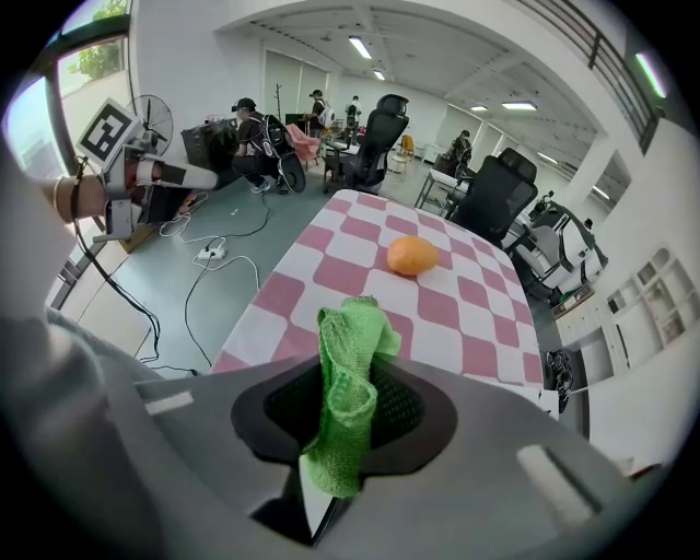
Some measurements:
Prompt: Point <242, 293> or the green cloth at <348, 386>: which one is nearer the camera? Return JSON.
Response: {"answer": "green cloth at <348, 386>"}

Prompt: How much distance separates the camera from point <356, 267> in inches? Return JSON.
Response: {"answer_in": 11.2}

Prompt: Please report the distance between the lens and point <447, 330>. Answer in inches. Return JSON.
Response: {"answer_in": 9.3}

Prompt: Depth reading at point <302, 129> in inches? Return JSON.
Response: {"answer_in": 123.6}

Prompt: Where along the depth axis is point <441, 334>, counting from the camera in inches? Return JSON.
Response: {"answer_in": 9.1}

